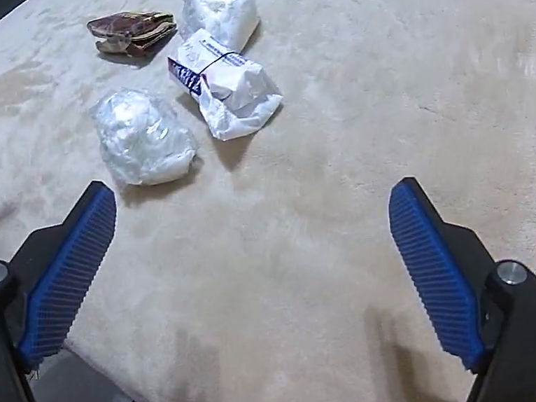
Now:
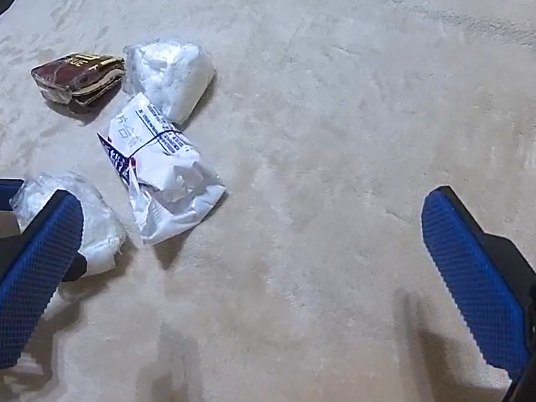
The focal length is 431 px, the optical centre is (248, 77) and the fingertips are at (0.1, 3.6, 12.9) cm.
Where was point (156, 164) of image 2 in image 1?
[228, 72]
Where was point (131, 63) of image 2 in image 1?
[189, 8]
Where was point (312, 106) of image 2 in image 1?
[346, 38]
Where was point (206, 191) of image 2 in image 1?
[267, 99]
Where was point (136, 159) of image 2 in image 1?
[206, 74]
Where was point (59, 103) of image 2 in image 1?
[114, 52]
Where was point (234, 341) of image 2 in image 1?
[300, 222]
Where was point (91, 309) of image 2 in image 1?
[162, 213]
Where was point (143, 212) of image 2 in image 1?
[216, 114]
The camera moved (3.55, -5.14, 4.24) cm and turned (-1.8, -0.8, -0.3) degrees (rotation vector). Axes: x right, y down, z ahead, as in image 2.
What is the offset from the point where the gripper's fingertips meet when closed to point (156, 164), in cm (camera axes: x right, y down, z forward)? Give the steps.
Same point in image 1: (228, 72)
Lens distortion: small
Corrected for the turn = (228, 72) rotated by (1.8, 0.8, 0.3) degrees = (234, 58)
Parallax in y = 58 − 164 = -106 px
Pixels from centre = 58 − 77 = -19 px
Depth = (focal length × move down − pixels from centre × move ahead) / parallax = (431 × (-5.14) − (-19) × 4.24) / (-106) = (-2215.34 − (-80.56)) / (-106) = -2134.78 / (-106) = 20.1 cm
Right of the camera ≈ -4.5 cm
Down from the camera ≈ 4.2 cm
Offset = (right, down, depth) − fingertips = (-4.5, 4.2, 20.1) − (0.1, 3.6, 12.9) = (-4.6, 0.6, 7.2) cm
Would the fingertips close on that exact spot? no
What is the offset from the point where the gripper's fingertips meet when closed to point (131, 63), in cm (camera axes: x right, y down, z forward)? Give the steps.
Same point in image 1: (189, 8)
Lens distortion: small
Corrected for the turn = (189, 8) rotated by (1.8, 0.8, 0.3) degrees = (195, -6)
Parallax in y = -6 − 63 = -69 px
Pixels from centre = -6 − 77 = -83 px
Depth = (focal length × move down − pixels from centre × move ahead) / parallax = (431 × (-5.14) − (-83) × 4.24) / (-69) = (-2215.34 − (-351.92)) / (-69) = -1863.42 / (-69) = 27.0 cm
Right of the camera = (x − centre x) × depth / focal length = (131 − 248) × 27.0 / 431 = -7.3 cm
Down from the camera = (y − centre y) × depth / focal length = (63 − 77) × 27.0 / 431 = -0.9 cm
Offset = (right, down, depth) − fingertips = (-7.3, -0.9, 27.0) − (0.1, 3.6, 12.9) = (-7.4, -4.5, 14.1) cm
Would the fingertips close on that exact spot? no
